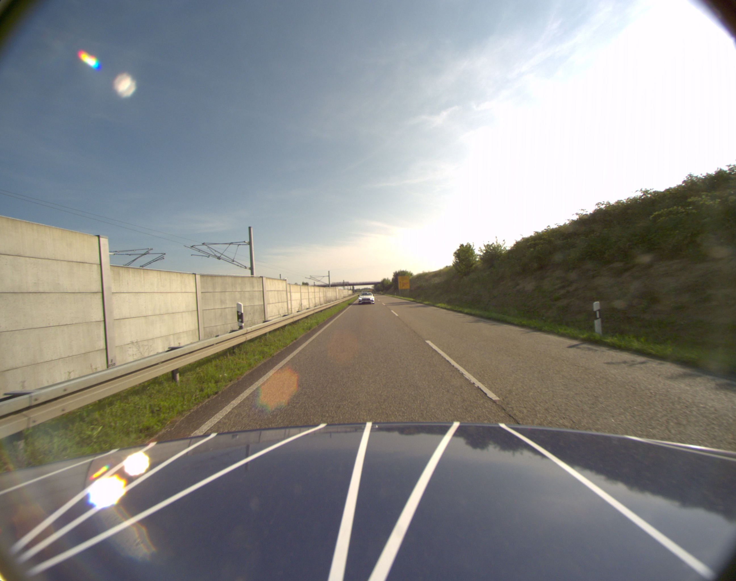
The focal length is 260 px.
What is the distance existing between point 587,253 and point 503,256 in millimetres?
13803

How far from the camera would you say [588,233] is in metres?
15.8

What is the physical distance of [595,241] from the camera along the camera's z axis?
13590mm

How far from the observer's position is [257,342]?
26.3ft

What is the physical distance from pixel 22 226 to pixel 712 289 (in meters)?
19.6

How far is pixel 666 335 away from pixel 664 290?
7.72ft

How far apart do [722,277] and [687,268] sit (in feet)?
4.37

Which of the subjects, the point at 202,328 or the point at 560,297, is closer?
the point at 560,297

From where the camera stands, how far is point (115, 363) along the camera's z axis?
9473mm

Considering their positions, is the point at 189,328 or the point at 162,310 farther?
the point at 189,328

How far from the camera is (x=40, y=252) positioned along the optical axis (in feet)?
24.6

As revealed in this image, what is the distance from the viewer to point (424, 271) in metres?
74.8

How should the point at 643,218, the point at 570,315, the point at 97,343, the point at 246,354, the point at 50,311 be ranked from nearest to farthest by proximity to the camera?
the point at 246,354 < the point at 50,311 < the point at 97,343 < the point at 570,315 < the point at 643,218

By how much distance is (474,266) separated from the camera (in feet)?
108

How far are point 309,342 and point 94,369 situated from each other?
7424 mm

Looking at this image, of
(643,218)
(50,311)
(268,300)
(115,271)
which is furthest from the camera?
(268,300)

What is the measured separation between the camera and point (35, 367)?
23.8 feet

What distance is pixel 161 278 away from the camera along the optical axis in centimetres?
1192

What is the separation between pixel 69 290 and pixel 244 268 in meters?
13.1

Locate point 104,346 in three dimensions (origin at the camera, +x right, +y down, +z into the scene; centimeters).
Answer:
(-938, 188, 916)

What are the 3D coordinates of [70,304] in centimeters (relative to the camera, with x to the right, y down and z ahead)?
(-945, 34, 818)

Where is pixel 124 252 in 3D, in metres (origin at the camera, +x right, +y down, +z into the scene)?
(-21.25, -3.59, 22.41)

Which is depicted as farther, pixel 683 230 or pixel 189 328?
pixel 189 328
